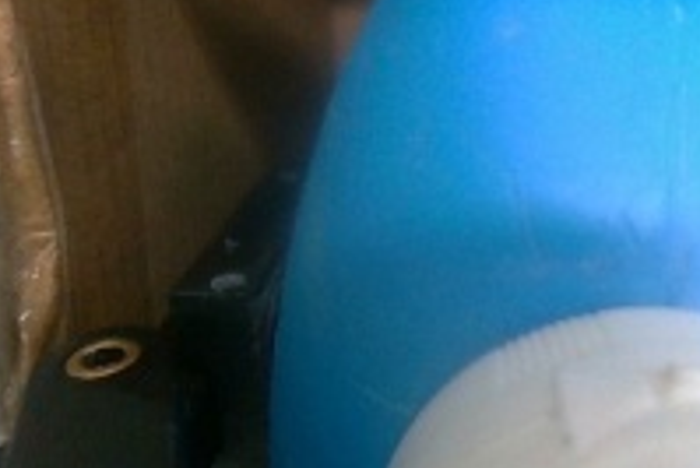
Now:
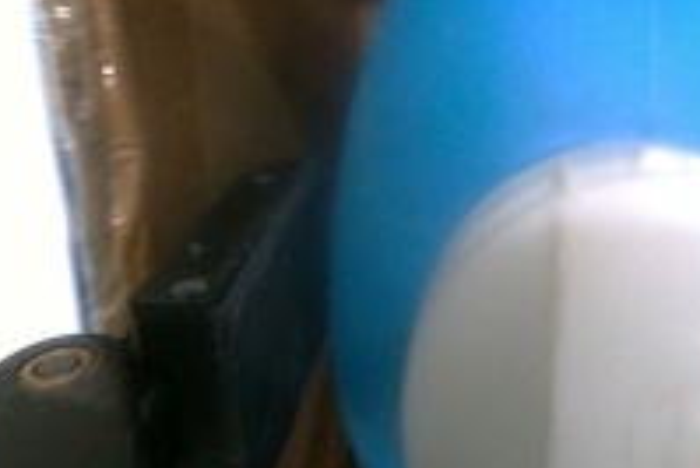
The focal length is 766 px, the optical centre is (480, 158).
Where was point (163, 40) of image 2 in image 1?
[93, 85]
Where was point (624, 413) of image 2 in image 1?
out of view
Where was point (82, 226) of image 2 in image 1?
out of view
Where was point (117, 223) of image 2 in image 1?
[29, 320]
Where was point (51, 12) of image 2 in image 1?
out of view
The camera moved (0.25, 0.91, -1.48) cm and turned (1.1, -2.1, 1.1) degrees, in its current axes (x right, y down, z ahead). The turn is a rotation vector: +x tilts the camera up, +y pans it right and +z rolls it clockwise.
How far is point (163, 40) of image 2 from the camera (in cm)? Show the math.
Match in image 1: (93, 85)
Lens distortion: small
Corrected for the turn = (93, 85) rotated by (-1.1, 2.1, -1.1) degrees = (127, 108)
Parallax in y = 108 − 40 = 68 px
Pixels from centre = 108 − 158 = -50 px
Depth = (focal length × move down − pixels from centre × move ahead) ÷ parallax = (766 × 0.91 − (-50) × (-1.48)) ÷ 68 = (697.06 − 74) ÷ 68 = 623.06 ÷ 68 = 9.2 cm
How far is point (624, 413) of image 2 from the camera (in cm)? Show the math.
Match in image 1: out of view, so can't triangulate
Depth by eye ≈ 5.8 cm
